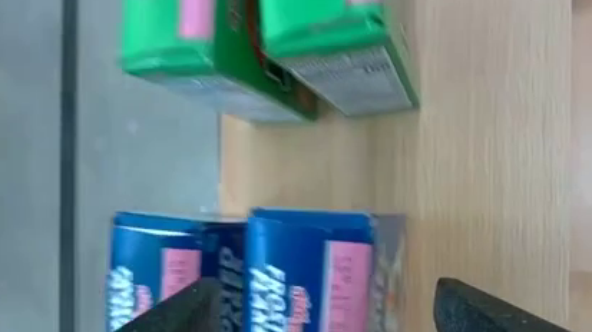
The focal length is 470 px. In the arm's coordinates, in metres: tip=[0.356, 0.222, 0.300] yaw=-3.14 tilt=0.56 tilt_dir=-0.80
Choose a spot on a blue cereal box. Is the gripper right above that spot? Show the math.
Blue cereal box: pixel (326, 255)
Going straight down, the gripper lands at: (368, 282)
Error right in the picture: about -0.012 m
Error up in the picture: about 0.009 m
Picture right, in the arm's axes = (cos(yaw), sin(yaw)) = (cos(-3.14), sin(-3.14)) = (-1.000, -0.002)
Picture up, in the arm's axes = (-sin(yaw), cos(yaw)) = (0.002, -1.000)
Move = error right * picture right + error up * picture up = -0.012 * (-1.000, -0.002) + 0.009 * (0.002, -1.000) = (0.012, -0.009) m
Target = tip + move = (0.356, 0.222) + (0.012, -0.009) = (0.368, 0.213) m
Distance to move = sqrt(0.012^2 + (-0.009)^2) = 0.015 m
Lined up (within 0.02 m)? 0.015 < 0.02, so yes
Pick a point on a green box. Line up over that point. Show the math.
Green box: pixel (191, 9)
Going straight down, the gripper lands at: (368, 282)
Error right in the picture: about -0.059 m
Error up in the picture: about 0.094 m
Picture right, in the arm's axes = (cos(yaw), sin(yaw)) = (cos(-3.14), sin(-3.14)) = (-1.000, -0.002)
Picture up, in the arm's axes = (-sin(yaw), cos(yaw)) = (0.002, -1.000)
Move = error right * picture right + error up * picture up = -0.059 * (-1.000, -0.002) + 0.094 * (0.002, -1.000) = (0.059, -0.094) m
Target = tip + move = (0.356, 0.222) + (0.059, -0.094) = (0.415, 0.128) m
Distance to move = sqrt(0.059^2 + (-0.094)^2) = 0.111 m
Already lined up (within 0.02 m)? 0.111 >= 0.02, so no
